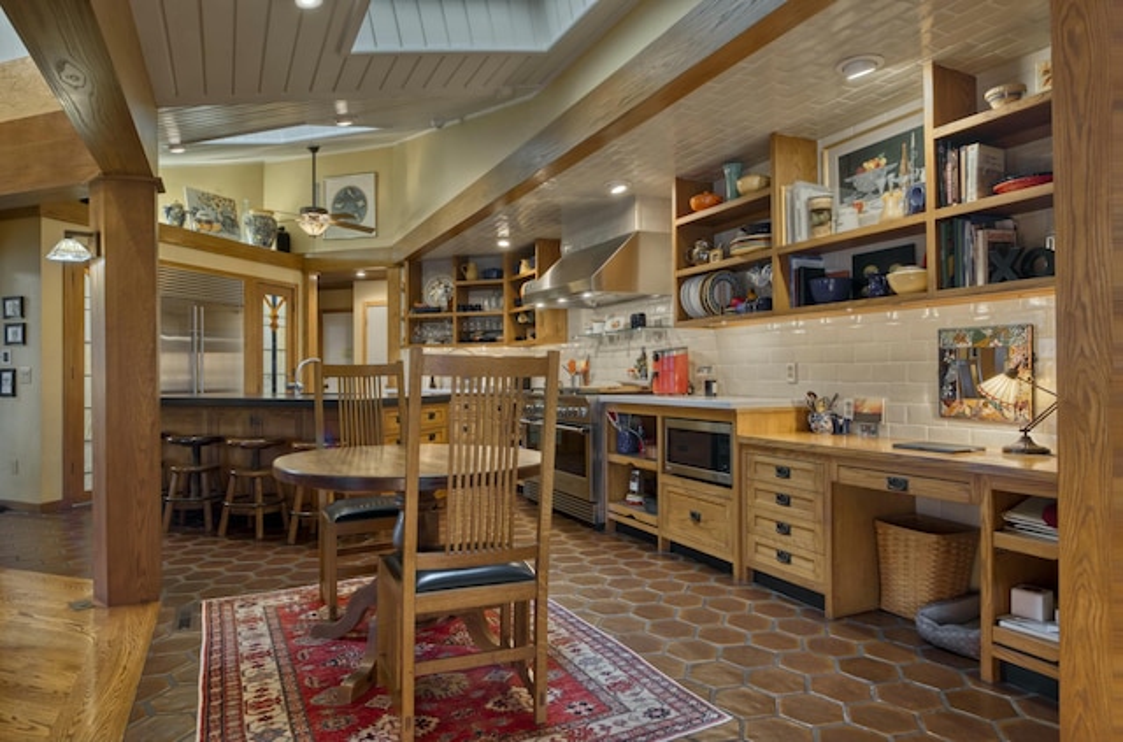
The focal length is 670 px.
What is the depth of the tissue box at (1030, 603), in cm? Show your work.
Edges: (1009, 603), (1055, 603)
True size ≈ 16.4 cm
Size in pixels = 1055 − 1009 = 46 px
Depth = focal length × true size / size in pixels = 670 × 16.4 / 46 = 238.9 cm
